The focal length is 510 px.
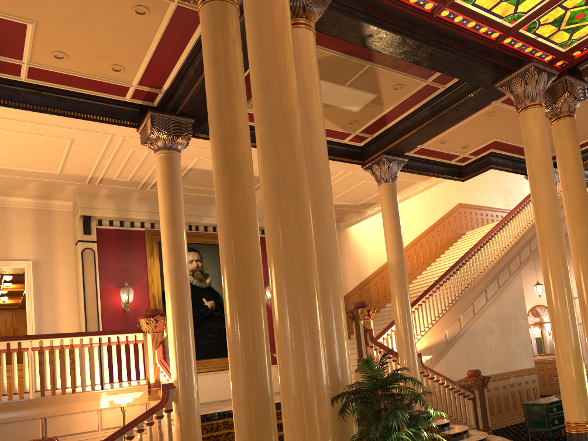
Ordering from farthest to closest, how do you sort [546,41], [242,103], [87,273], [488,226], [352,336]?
[488,226] > [352,336] > [87,273] > [546,41] > [242,103]

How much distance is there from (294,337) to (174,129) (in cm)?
516

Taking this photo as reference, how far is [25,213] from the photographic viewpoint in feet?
37.6

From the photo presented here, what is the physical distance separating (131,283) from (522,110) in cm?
872

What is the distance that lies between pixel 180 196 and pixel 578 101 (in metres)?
6.10

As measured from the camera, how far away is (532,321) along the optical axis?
18.3 m

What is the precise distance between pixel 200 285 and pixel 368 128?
5.72 meters

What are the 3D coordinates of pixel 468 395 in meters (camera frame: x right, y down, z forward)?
(3.55, 3.47, 9.58)

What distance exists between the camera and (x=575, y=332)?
21.1 feet

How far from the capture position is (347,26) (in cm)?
632

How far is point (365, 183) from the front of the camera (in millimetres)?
12579

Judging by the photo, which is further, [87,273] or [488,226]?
[488,226]

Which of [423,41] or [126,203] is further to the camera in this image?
[126,203]

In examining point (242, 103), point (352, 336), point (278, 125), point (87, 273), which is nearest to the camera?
point (278, 125)

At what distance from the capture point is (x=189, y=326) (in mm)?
7120

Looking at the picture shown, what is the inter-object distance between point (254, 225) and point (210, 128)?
947 millimetres

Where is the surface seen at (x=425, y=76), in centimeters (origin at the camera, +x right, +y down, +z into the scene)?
(197, -215, 804)

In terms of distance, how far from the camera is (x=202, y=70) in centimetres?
706

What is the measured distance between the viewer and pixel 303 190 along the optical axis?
3721 mm

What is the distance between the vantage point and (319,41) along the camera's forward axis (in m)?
7.05

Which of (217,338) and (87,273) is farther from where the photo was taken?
(217,338)

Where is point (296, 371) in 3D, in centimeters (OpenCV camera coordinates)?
(3, 100, 331)

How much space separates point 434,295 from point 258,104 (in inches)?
349
